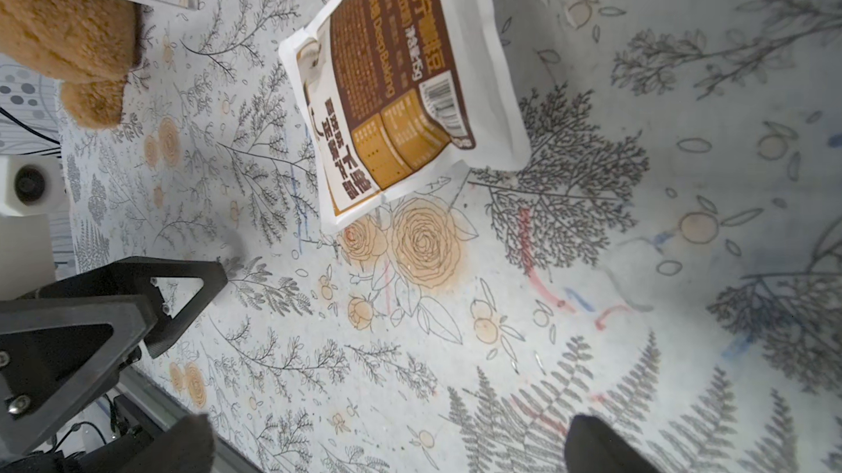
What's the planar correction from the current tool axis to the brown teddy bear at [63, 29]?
24.1 cm to the left, 7.4 cm up
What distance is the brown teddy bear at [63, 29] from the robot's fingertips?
roughly 35.3 cm
